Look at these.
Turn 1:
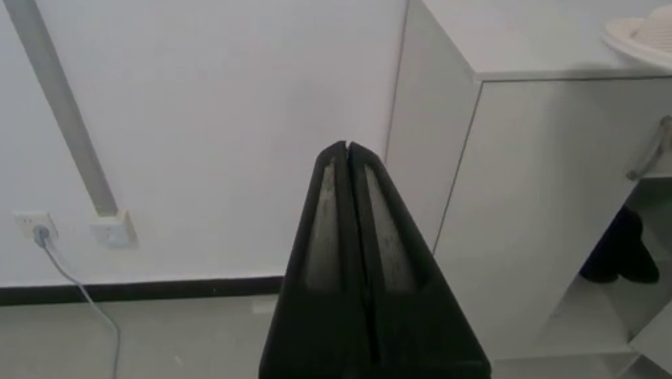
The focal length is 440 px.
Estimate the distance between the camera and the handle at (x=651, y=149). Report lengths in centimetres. 54.7 centimeters
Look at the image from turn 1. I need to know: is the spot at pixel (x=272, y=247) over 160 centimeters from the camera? no
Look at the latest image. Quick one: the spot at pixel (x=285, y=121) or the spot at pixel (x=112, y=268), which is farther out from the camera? the spot at pixel (x=112, y=268)
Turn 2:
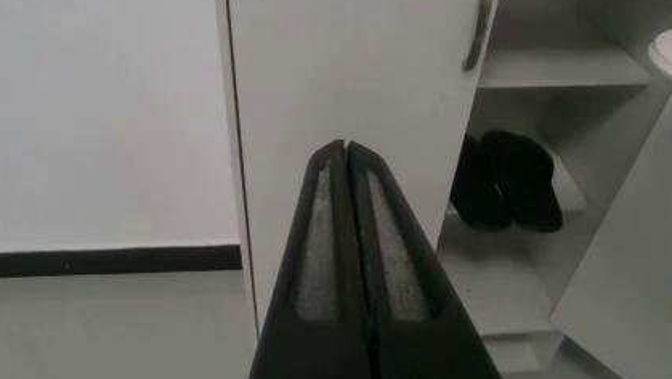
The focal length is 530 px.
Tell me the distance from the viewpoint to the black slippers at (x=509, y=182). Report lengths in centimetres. 83.2 centimeters
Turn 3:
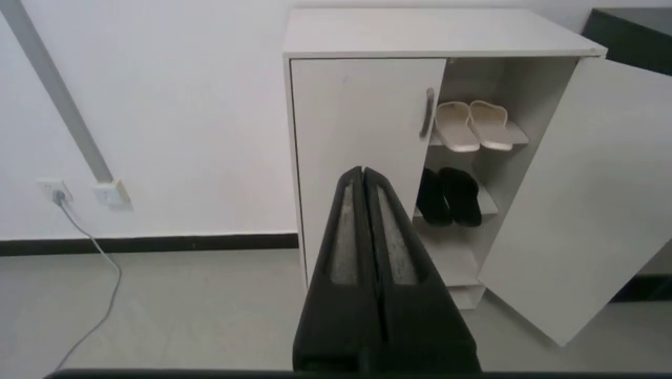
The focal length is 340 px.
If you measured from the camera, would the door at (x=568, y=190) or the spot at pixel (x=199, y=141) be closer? the door at (x=568, y=190)
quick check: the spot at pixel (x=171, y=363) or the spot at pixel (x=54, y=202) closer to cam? the spot at pixel (x=171, y=363)
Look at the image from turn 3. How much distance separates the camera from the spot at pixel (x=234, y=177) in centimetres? 106.7 centimeters
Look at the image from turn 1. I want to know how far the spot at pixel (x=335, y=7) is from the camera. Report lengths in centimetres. 68.5 centimeters
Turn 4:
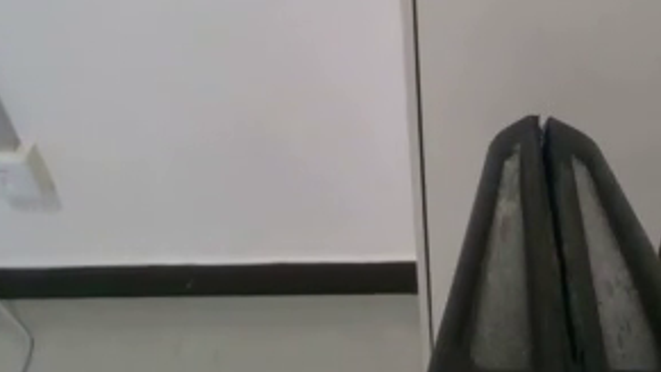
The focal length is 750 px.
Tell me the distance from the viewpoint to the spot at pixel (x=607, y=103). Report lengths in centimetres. 64.9 centimeters
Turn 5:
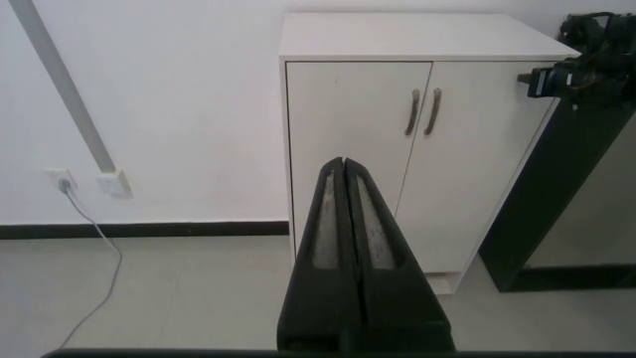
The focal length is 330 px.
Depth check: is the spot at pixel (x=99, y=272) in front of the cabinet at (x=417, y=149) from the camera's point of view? no
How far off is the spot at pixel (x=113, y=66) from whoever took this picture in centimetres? 84.7 centimeters
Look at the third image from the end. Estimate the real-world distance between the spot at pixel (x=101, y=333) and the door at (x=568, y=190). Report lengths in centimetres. 129.7 centimeters
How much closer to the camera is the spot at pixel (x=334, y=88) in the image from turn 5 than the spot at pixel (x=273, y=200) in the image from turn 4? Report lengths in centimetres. 60.7 centimeters
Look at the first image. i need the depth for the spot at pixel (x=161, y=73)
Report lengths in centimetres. 72.5 centimeters
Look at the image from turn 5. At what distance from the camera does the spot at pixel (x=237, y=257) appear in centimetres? 121.6 centimeters
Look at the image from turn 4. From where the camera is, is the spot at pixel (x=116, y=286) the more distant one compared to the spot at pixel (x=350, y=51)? yes
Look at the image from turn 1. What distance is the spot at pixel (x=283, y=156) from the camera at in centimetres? 87.2 centimeters
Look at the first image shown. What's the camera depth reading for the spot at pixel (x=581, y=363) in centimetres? 108.4 centimeters
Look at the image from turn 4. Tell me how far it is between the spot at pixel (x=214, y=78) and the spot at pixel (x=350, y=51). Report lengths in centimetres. 19.0 centimeters
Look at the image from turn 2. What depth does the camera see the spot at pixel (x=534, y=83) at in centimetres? 64.1 centimeters
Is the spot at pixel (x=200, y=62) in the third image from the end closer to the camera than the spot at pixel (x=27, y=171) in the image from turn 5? yes
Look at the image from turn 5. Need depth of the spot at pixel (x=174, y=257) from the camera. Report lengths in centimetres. 121.2 centimeters
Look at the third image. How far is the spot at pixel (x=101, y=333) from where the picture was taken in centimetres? 103.5 centimeters
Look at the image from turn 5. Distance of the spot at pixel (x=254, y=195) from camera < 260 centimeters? yes
